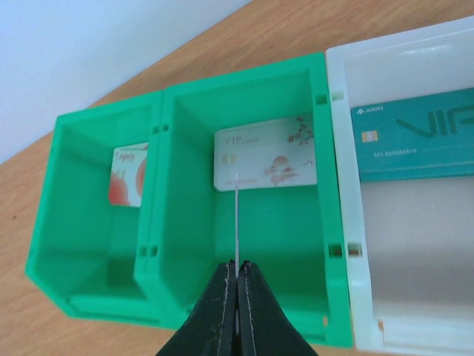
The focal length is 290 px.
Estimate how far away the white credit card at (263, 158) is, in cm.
26.3
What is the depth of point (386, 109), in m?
0.217
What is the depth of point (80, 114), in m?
0.262
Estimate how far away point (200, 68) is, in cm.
32.8
